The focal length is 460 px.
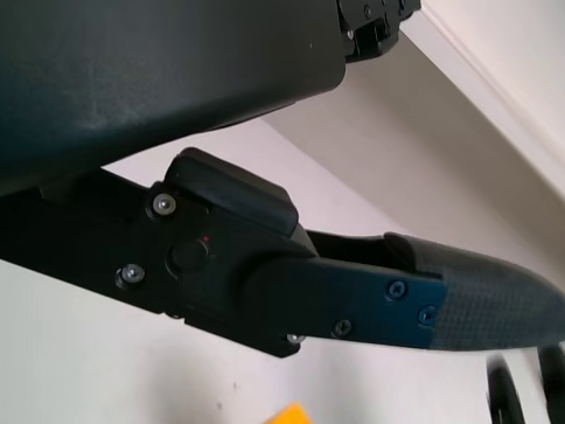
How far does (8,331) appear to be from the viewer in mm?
302

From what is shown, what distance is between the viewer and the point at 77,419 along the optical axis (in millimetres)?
301

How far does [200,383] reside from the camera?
1.209ft

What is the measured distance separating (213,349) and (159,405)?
2.58 inches

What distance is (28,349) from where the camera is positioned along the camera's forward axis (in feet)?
0.996

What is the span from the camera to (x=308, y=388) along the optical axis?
44.6 centimetres

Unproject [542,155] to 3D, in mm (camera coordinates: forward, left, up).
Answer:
(651, -384, 82)

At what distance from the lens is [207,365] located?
0.382m

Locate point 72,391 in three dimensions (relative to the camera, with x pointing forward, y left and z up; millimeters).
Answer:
(308, 135, -116)

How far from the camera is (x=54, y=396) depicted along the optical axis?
0.299 metres

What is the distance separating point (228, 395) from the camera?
37.9 centimetres

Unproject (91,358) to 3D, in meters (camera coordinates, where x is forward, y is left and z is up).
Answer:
(0.325, 0.131, -0.100)

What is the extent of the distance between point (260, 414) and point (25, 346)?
0.628ft

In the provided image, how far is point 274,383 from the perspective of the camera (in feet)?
1.373

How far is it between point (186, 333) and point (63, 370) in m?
0.098
